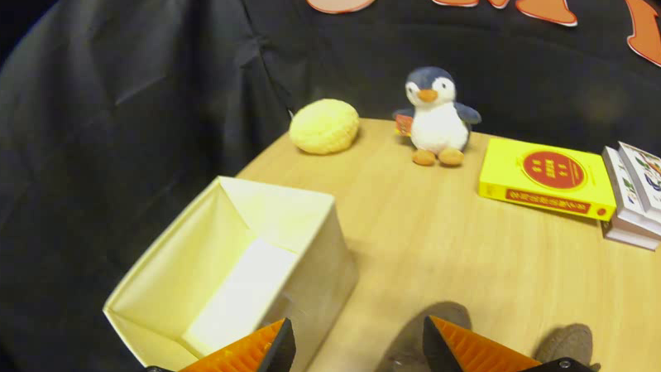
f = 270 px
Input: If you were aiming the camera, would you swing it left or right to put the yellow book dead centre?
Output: Right.
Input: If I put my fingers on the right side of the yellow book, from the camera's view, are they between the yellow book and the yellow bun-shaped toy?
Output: No.
